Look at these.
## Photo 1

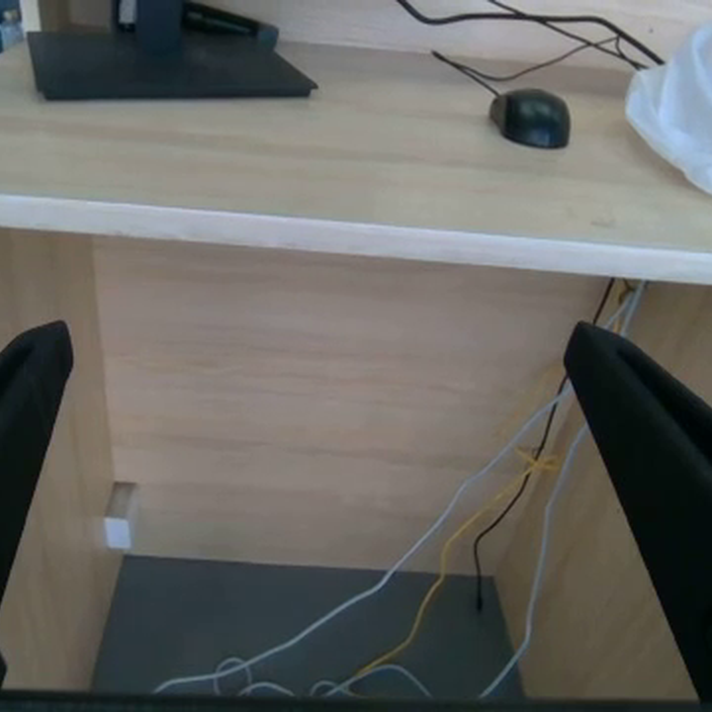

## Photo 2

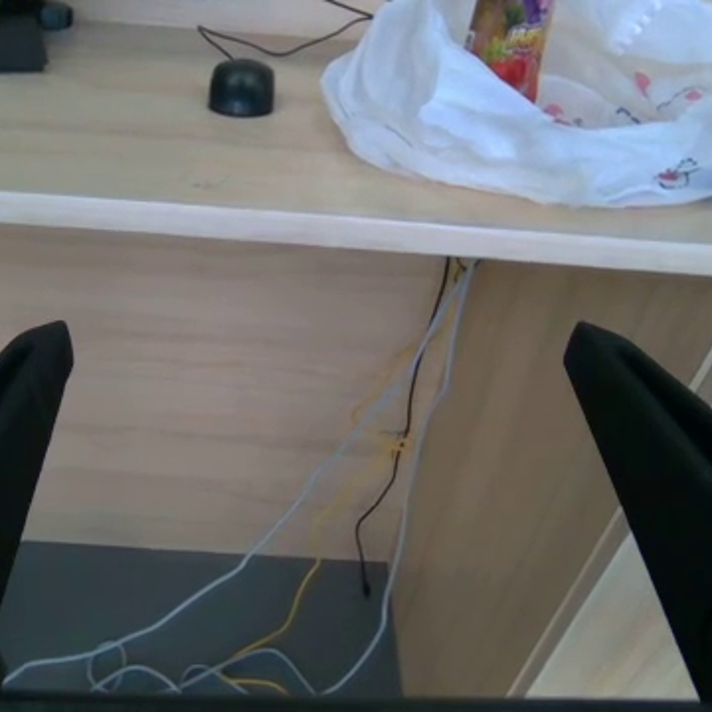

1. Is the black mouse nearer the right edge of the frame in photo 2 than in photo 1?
no
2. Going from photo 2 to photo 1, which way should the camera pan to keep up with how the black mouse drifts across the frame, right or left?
right
